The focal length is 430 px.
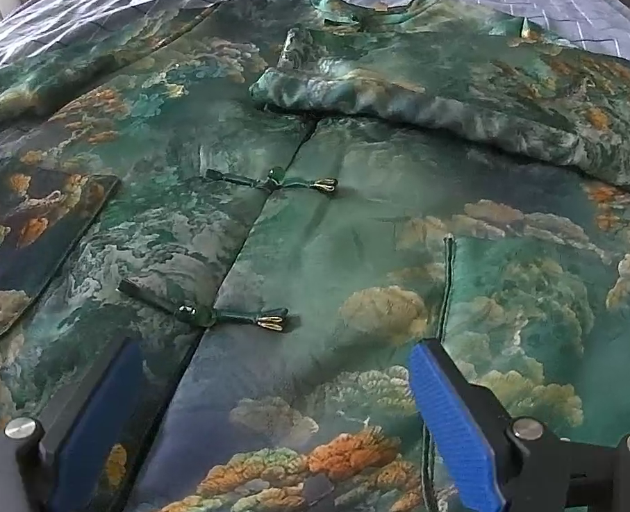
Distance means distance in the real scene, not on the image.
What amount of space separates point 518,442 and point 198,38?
0.47m

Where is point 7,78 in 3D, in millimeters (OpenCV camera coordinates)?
(-364, -208, 383)

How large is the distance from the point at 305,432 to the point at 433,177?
0.16 metres

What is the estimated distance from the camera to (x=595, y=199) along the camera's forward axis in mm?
235

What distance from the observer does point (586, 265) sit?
0.19 meters

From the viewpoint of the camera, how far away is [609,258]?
0.641 feet

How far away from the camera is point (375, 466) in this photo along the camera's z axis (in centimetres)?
14.5

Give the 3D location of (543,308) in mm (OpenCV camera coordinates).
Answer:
(102, 24, 171)

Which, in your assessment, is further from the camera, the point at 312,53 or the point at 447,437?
the point at 312,53

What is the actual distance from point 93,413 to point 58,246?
0.571 ft

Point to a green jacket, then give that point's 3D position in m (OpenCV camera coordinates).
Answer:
[281, 174], at (-0.020, -0.048, 0.252)

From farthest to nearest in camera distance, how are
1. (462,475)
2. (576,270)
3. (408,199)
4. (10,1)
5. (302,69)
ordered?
(10,1) > (302,69) > (408,199) > (576,270) > (462,475)

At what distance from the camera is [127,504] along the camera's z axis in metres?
0.14

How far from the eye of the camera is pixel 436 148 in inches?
10.56

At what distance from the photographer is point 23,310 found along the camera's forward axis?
18.8 centimetres

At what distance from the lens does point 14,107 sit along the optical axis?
36.0cm

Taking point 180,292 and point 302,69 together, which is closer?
point 180,292

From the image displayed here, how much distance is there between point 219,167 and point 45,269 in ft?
0.40
